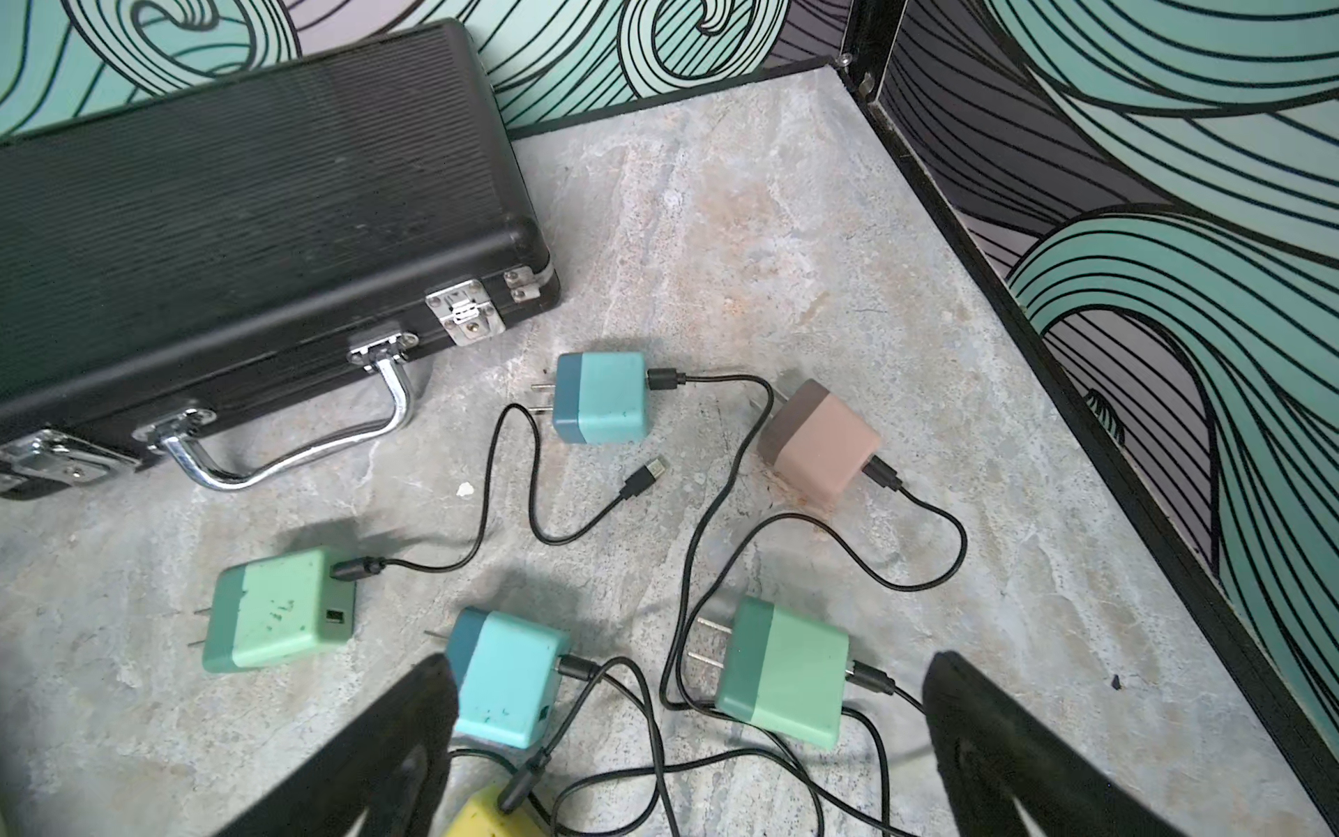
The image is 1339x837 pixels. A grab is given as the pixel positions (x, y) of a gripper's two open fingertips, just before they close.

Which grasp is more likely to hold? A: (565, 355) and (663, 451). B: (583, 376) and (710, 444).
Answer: A

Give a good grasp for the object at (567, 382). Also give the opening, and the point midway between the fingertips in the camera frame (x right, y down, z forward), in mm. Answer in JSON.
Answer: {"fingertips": [[545, 410], [667, 405]], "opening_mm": 67, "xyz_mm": [-41, -3, 260]}

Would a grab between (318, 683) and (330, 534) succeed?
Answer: Yes

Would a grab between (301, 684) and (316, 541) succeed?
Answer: Yes

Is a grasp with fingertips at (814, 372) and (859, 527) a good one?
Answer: Yes

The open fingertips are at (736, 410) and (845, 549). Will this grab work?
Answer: No

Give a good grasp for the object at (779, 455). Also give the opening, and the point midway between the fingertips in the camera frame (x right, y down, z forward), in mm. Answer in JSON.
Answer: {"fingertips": [[795, 527], [842, 393]], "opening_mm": 76, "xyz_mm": [73, 21, 245]}

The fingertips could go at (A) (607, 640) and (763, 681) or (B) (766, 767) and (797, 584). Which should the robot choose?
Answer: B

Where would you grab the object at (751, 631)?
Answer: [[699, 640], [858, 697]]

